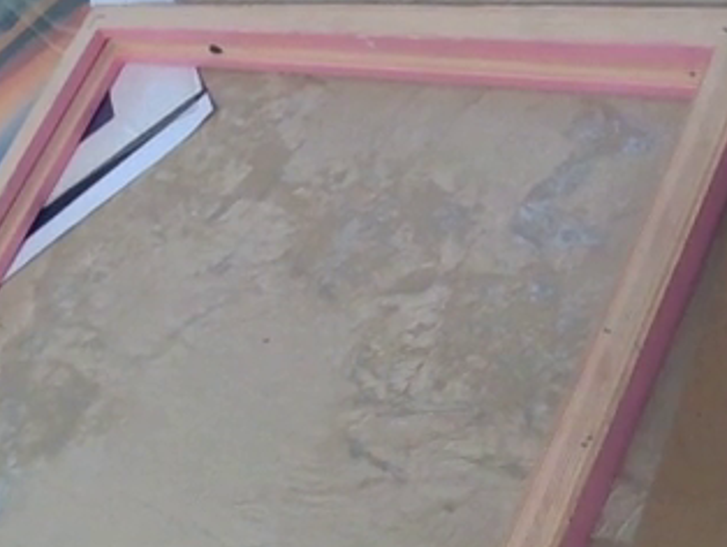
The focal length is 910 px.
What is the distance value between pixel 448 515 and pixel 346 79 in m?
0.195

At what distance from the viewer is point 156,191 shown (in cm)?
41.3

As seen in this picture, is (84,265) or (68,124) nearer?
(84,265)

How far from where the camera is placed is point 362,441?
29.7 centimetres

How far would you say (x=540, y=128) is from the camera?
1.068 ft

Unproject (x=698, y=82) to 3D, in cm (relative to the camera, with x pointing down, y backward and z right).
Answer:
(-6.0, -30.3, 10.7)

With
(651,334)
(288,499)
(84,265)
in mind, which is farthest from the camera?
(84,265)

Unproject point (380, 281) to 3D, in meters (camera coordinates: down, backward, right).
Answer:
(0.003, -0.326, 0.006)

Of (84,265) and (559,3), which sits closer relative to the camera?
(559,3)

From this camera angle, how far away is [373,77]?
379 mm

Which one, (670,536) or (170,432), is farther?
(170,432)

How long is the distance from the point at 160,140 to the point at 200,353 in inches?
4.94

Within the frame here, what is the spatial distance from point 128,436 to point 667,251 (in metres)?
0.209

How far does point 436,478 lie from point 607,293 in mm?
77

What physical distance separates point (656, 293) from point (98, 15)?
33.3cm

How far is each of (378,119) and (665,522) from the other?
194 millimetres

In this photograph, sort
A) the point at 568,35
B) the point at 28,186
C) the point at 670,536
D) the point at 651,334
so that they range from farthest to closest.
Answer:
the point at 28,186 → the point at 568,35 → the point at 651,334 → the point at 670,536

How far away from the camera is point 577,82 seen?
32.7 cm

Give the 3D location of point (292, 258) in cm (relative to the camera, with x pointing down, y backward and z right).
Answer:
(-0.5, -35.2, -2.8)

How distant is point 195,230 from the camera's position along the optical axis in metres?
0.387

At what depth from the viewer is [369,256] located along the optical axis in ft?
1.098

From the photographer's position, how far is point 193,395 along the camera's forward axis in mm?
342

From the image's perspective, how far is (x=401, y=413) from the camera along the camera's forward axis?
0.970ft
